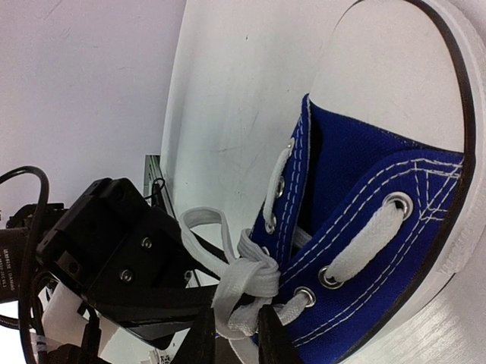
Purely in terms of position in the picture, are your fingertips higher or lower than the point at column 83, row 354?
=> higher
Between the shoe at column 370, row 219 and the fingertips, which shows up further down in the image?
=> the fingertips
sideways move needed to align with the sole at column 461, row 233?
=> right: 0.07 meters
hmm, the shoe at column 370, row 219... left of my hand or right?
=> right
